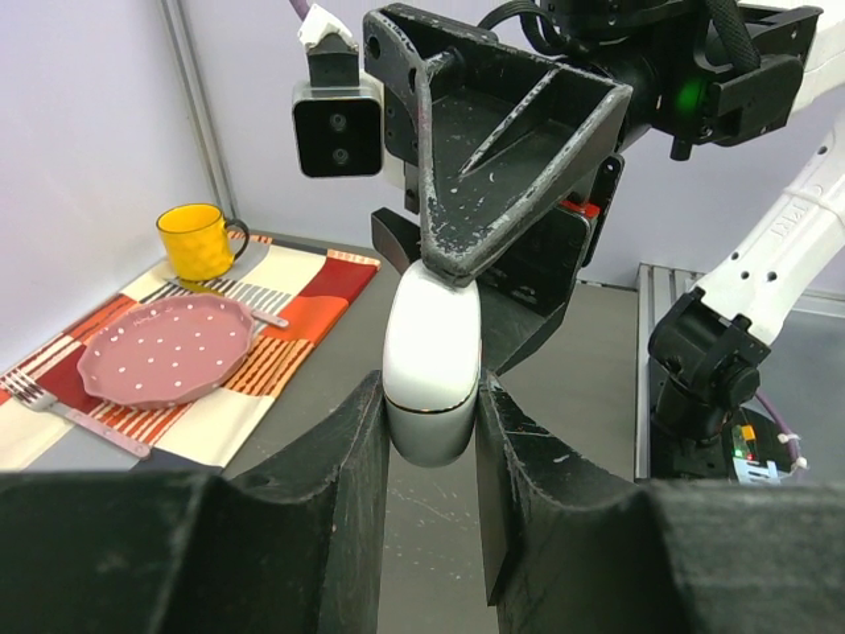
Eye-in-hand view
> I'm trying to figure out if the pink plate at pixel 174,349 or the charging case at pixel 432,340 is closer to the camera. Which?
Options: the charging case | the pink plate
the charging case
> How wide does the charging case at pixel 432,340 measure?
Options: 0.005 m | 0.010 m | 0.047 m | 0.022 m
0.022 m
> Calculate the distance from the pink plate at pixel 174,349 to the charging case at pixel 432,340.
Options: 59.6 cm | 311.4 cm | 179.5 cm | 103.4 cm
59.6 cm
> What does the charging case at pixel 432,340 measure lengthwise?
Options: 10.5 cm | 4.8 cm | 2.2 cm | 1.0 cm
4.8 cm
